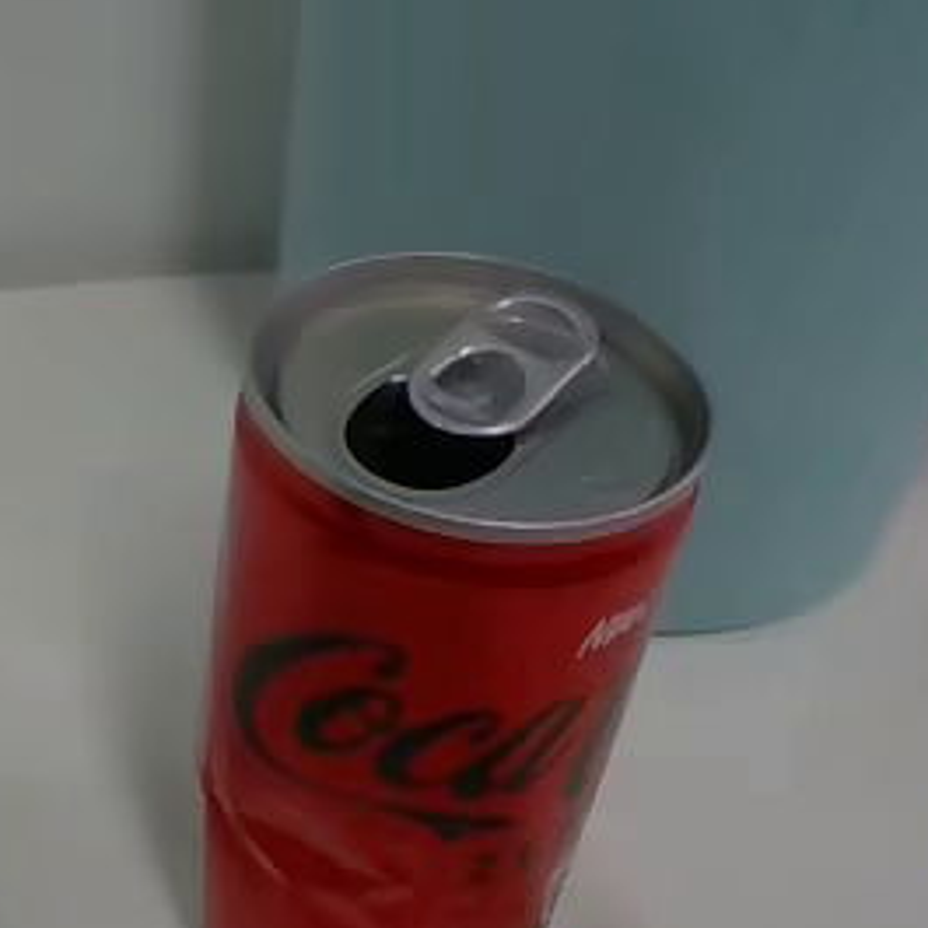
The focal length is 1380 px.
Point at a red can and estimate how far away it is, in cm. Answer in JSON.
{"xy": [442, 688], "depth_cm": 14.4}
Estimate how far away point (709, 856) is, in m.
0.230
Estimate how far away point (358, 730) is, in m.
0.150
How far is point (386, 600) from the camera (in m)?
0.139
